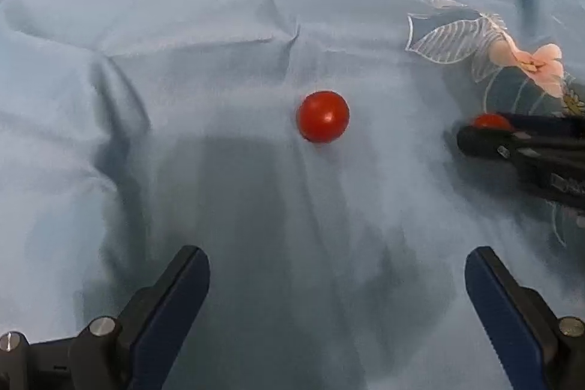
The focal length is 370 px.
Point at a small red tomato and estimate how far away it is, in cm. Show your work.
Location: (322, 113)
Opposite edges: (296, 116), (349, 116)
Size in the image = 349 - 296 = 53 px
Physical size: about 2.8 cm
Distance = focal length * physical size / size in the image = 370 * 2.8 / 53 = 19.5 cm
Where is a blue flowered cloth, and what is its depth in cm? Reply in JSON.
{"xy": [85, 100], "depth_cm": 13.6}
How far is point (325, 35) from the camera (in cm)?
21.5
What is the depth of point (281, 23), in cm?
20.5
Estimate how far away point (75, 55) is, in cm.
14.3
